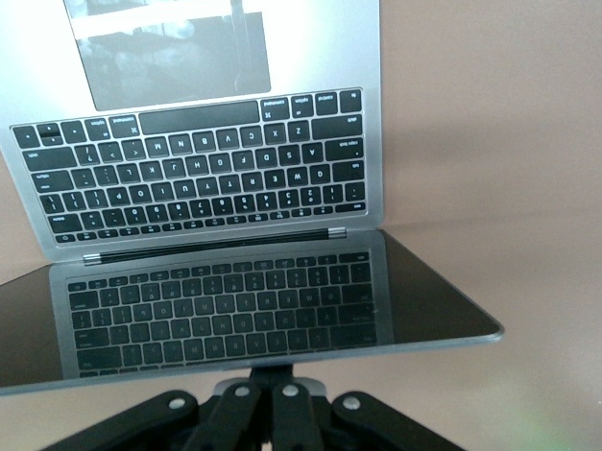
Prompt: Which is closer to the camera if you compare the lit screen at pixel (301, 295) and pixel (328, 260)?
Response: not found

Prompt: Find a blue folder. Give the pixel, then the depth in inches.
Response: blue folder not found

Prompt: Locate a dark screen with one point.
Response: (233, 314)

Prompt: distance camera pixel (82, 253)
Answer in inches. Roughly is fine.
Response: 13 in

